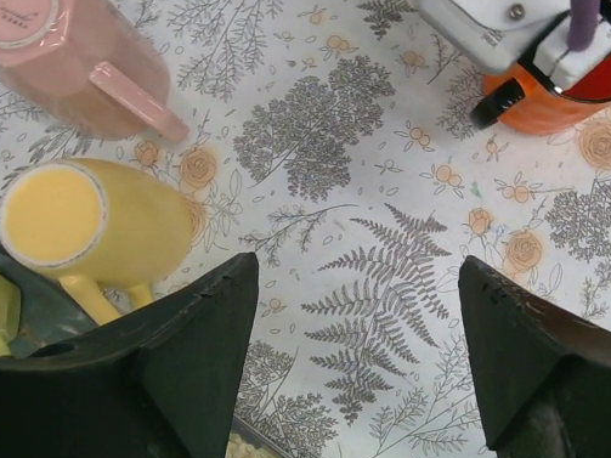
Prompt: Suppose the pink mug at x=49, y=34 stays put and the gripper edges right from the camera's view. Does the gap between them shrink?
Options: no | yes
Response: no

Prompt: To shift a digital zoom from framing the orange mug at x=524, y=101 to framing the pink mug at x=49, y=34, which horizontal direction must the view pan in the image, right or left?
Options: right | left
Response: left

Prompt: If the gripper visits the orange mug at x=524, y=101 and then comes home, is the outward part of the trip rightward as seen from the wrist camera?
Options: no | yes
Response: yes

